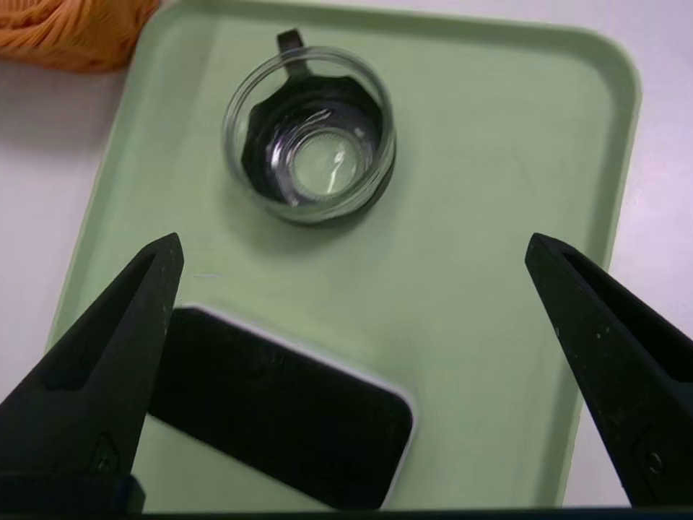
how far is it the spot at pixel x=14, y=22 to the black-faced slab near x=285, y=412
8.5 in
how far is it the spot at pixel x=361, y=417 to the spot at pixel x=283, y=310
2.8 in
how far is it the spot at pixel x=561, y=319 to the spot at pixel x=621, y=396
1.0 in
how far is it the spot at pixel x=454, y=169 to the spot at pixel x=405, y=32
3.2 in
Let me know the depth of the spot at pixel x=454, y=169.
9.4 in
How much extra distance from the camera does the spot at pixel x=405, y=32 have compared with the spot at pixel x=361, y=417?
2.1 in
